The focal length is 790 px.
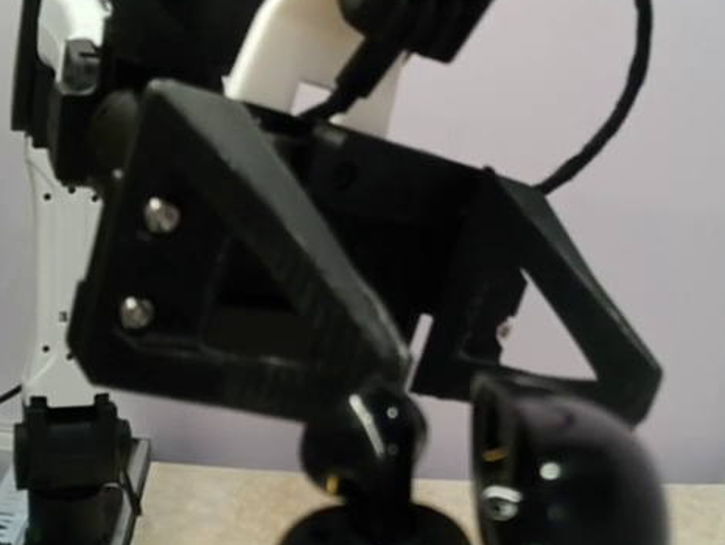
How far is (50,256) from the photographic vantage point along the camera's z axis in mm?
532

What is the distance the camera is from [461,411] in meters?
0.88

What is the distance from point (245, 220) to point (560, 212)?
0.73 metres

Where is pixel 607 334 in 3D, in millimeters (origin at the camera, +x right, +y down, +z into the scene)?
(56, 14, 176)

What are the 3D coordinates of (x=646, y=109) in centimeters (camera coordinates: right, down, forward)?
(30.6, -17.4, 81.6)

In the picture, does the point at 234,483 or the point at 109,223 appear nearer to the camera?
the point at 109,223

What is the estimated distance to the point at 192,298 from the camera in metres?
0.16

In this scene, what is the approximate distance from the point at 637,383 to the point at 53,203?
458mm

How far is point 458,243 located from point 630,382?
0.07 metres

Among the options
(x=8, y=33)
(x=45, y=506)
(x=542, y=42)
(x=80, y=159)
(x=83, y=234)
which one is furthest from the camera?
(x=542, y=42)

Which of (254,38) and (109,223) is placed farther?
(254,38)

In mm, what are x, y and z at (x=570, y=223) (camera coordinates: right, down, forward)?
(223, -52, 838)

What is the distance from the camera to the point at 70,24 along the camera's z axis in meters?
0.41

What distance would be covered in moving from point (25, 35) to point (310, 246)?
0.44 m

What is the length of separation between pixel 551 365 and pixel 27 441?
56.4 cm

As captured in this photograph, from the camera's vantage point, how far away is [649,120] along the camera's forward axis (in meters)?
0.82

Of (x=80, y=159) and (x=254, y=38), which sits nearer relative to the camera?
(x=254, y=38)

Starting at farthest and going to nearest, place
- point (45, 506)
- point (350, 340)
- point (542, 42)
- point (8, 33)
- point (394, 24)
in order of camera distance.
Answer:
1. point (542, 42)
2. point (8, 33)
3. point (45, 506)
4. point (394, 24)
5. point (350, 340)

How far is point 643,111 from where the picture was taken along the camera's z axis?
816 mm

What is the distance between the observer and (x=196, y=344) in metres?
0.17

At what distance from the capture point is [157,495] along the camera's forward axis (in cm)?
73.5

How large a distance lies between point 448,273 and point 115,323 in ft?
0.33

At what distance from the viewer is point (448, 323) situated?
0.22 meters
